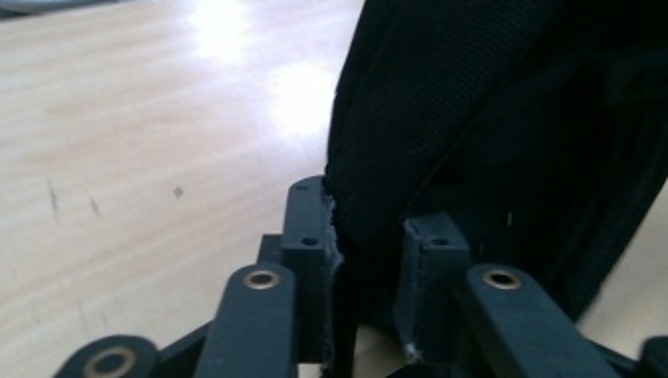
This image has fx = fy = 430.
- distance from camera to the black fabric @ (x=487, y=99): 78 mm
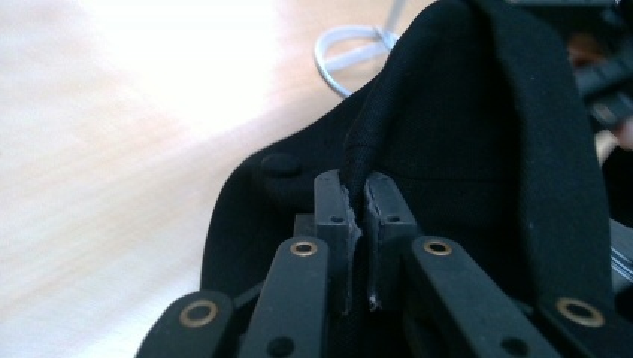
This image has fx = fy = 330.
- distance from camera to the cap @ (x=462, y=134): 134 mm
